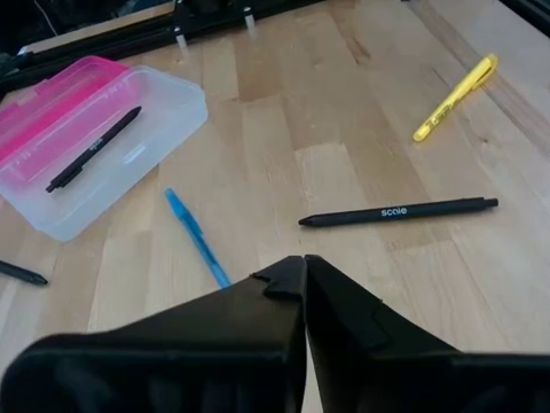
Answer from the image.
Question: I'm trying to tell which is farther from the camera, the point at (337,386) or the point at (339,135).
Answer: The point at (339,135) lies farther out.

Question: Depth of the black pen at (95,150) from the viewer?
Answer: 40.6 cm, roughly.

Question: Check: the point at (104,283) nearer than 70 cm to camera?
Answer: Yes.

Question: What's the distance from my viewpoint to the point at (500,290)?
Answer: The depth is 24.4 cm.

